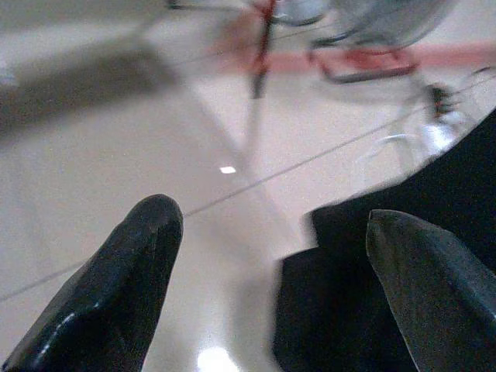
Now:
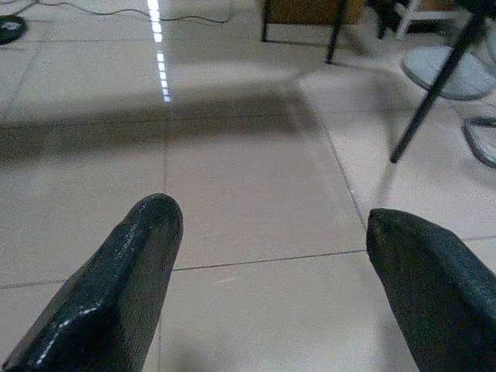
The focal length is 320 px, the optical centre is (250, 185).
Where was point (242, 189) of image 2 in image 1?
[112, 164]
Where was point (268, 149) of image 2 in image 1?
[130, 115]
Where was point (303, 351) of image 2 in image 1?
[211, 296]
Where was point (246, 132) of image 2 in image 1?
[100, 102]
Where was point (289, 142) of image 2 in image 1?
[150, 102]
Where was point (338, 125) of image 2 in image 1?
[196, 73]
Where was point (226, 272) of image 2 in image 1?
hidden
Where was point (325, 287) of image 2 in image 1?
[218, 234]
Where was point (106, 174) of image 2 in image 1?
out of view
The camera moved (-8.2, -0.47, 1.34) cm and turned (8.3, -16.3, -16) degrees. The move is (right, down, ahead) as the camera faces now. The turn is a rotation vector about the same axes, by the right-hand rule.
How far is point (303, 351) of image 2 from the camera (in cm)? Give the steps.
In image 1: (211, 296)
Lens distortion: small
With the camera's turn undone = (211, 296) rotated by (-8.3, 16.3, 16) degrees = (264, 346)
Parallax in x = 264 - 303 = -39 px
Pixels from centre = 264 - 250 = 14 px
Depth = (focal length · move right - pixels from centre · move ahead) / parallax = (320 · (-8.2) - 14 · 1.34) / (-39) = (-2624 - 18.76) / (-39) = -2642.76 / (-39) = 67.8 cm
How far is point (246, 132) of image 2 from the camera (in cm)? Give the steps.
In image 1: (100, 102)
Lens distortion: small
With the camera's turn undone = (100, 102) rotated by (-8.3, 16.3, 16) degrees = (221, 132)
Parallax in x = 221 - 246 = -25 px
Pixels from centre = 221 - 250 = -29 px
Depth = (focal length · move right - pixels from centre · move ahead) / parallax = (320 · (-8.2) - (-29) · 1.34) / (-25) = (-2624 - (-38.86)) / (-25) = -2585.14 / (-25) = 103.4 cm
